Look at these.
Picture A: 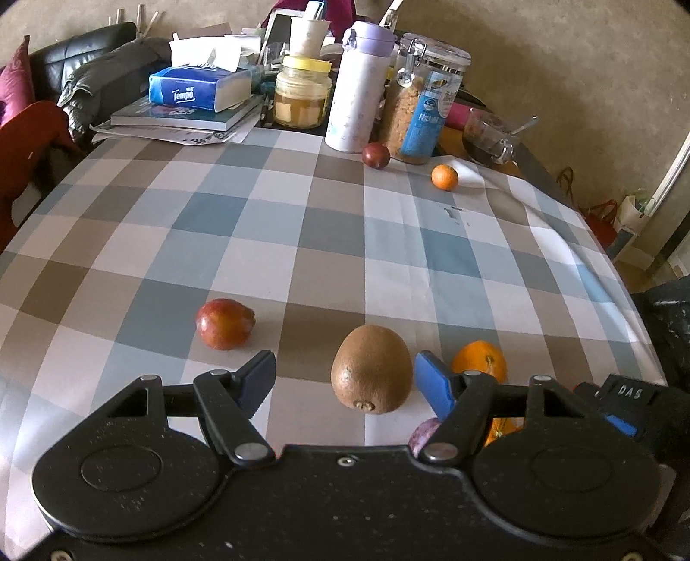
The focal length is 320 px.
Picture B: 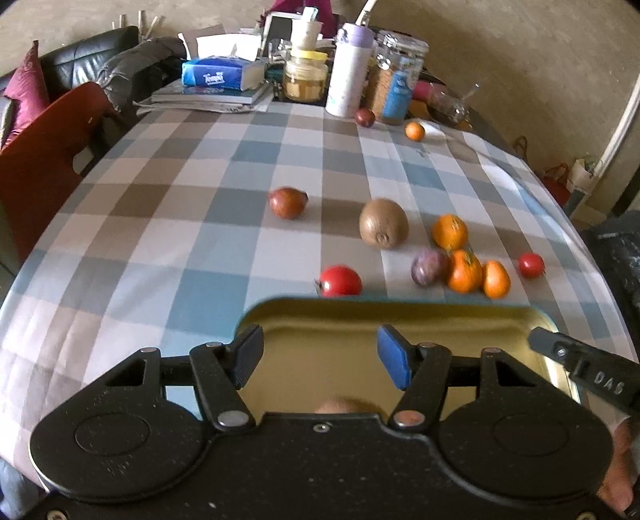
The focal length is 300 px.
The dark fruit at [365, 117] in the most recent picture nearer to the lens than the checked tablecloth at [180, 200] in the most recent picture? no
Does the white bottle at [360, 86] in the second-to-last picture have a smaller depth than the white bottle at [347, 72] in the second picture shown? yes
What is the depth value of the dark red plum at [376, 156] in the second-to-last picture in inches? about 15.5 inches
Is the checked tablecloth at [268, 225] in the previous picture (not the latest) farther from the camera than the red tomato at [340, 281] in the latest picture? yes
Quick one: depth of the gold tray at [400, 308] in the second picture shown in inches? about 9.2 inches
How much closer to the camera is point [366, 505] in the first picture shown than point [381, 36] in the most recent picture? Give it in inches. 14.9 inches
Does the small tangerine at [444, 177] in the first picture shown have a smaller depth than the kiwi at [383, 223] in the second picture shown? no
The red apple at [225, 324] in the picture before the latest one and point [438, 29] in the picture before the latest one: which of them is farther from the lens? point [438, 29] in the picture before the latest one
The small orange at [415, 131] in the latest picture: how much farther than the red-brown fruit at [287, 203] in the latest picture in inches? about 8.1 inches
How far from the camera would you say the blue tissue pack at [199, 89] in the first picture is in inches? about 15.2 inches
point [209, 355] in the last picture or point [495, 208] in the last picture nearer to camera point [209, 355] in the last picture
